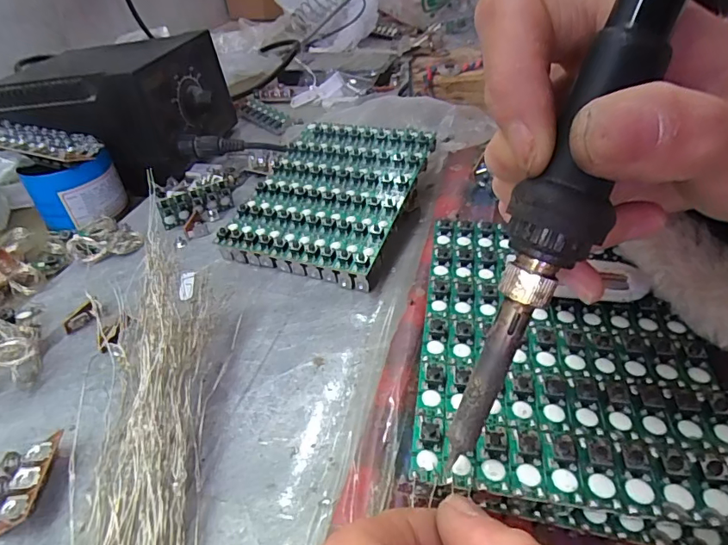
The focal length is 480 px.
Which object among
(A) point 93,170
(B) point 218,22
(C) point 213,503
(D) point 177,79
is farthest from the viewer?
(B) point 218,22

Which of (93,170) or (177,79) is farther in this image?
(177,79)

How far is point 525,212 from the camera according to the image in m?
0.115

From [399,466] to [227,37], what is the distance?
0.582m

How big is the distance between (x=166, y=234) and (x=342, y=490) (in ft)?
0.674

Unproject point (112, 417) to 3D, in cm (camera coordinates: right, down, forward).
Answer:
(-10.5, 6.0, 19.8)

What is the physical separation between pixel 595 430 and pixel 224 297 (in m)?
0.179

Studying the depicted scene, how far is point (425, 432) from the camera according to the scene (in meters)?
0.151

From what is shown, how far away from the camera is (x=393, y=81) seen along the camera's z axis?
0.496 metres

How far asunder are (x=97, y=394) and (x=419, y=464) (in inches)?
5.78

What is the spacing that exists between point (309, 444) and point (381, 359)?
0.163 ft

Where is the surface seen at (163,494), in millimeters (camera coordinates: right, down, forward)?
(-66, 73, 159)

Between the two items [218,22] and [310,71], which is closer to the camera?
[310,71]

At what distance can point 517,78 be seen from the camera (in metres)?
0.111

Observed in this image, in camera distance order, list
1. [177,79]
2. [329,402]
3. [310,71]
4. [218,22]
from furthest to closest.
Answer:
1. [218,22]
2. [310,71]
3. [177,79]
4. [329,402]

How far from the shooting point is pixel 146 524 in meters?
0.153

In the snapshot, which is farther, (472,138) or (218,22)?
(218,22)

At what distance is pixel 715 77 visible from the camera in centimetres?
11.9

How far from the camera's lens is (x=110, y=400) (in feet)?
0.674

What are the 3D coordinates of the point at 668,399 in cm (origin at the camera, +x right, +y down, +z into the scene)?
(9.6, 4.0, 16.0)

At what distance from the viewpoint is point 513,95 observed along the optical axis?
0.112 meters

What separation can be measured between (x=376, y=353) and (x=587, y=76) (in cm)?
14.2

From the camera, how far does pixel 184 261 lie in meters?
0.280
